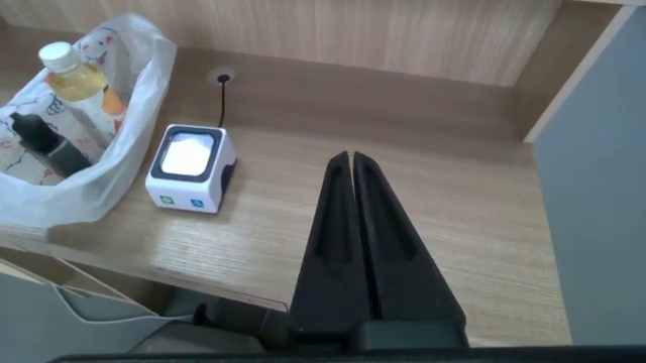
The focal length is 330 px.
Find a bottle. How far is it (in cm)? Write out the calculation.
Pixel: (77, 80)
Edge pixels: (66, 104), (103, 74)
Apparent size = sqrt((103 - 66)**2 + (104 - 74)**2) = 48 px
True size ~ 6.4 cm
Depth = focal length * true size / apparent size = 330 * 6.4 / 48 = 44.0 cm
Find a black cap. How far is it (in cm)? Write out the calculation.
Pixel: (41, 140)
Edge pixels: (22, 142), (43, 121)
Apparent size = sqrt((43 - 22)**2 + (142 - 121)**2) = 30 px
True size ~ 3.5 cm
Depth = focal length * true size / apparent size = 330 * 3.5 / 30 = 38.5 cm
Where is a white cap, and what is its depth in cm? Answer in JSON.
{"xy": [59, 56], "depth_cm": 40.9}
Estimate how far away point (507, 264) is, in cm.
42.1
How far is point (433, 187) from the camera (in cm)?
49.1
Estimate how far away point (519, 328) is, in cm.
37.5
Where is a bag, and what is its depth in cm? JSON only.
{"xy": [126, 45], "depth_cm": 53.3}
